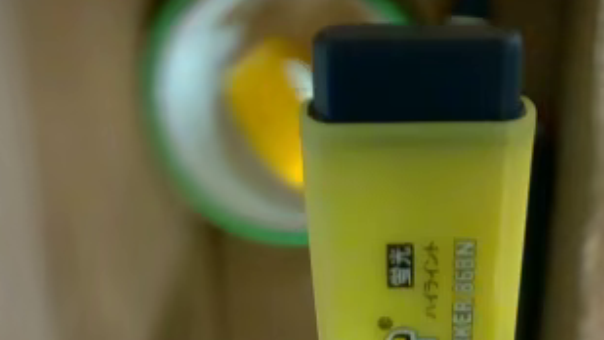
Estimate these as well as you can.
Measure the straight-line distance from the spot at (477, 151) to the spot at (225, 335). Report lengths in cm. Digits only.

23.6

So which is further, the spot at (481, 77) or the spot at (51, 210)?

spot at (51, 210)

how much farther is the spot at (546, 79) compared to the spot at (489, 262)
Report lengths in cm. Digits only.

14.2

